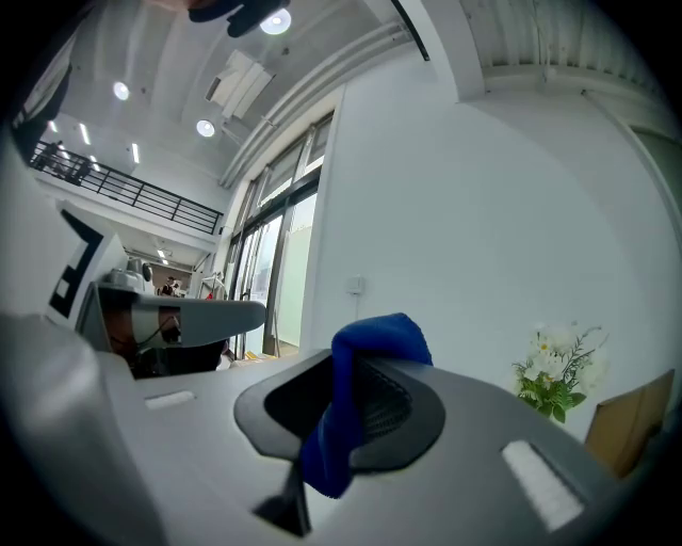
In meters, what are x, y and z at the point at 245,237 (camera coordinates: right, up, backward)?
(-1.949, 0.666, -2.891)

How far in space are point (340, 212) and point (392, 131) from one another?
0.68 m

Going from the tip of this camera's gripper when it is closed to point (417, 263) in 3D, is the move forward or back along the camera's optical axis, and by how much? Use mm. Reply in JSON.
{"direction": "forward", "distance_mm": 521}

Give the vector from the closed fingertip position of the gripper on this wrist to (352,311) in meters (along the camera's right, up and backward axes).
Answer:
(0.048, -0.146, -0.658)

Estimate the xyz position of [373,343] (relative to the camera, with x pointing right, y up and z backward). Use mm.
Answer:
(17, -42, -87)

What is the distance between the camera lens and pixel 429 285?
578 millimetres

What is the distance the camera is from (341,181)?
1037 mm

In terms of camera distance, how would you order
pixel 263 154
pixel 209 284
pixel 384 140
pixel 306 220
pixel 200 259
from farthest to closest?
pixel 200 259 > pixel 263 154 > pixel 209 284 > pixel 306 220 > pixel 384 140

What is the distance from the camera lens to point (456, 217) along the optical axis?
557 mm

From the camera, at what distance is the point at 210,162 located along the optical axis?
3.35m

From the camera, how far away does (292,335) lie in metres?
1.46

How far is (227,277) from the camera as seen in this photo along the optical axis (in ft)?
10.26

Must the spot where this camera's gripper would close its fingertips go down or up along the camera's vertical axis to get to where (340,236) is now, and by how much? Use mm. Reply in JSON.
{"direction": "up", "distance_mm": 253}

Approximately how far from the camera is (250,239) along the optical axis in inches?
103.98

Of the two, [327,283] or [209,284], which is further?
[209,284]

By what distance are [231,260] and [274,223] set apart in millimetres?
1910

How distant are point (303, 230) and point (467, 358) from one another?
68.16 inches

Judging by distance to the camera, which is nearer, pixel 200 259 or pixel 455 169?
pixel 455 169

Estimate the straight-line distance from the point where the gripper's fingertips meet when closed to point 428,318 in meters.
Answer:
0.57

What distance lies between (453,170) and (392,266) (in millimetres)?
541

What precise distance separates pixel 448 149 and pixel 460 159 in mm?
100

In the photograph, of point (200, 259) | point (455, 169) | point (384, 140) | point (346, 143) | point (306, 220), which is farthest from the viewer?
point (200, 259)

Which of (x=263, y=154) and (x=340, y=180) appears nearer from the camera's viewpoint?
(x=340, y=180)

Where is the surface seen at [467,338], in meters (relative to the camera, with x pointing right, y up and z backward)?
(0.427, -0.235, -0.454)

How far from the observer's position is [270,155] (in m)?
3.20

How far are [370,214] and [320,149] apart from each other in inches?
84.51

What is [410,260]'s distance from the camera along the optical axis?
0.65 m
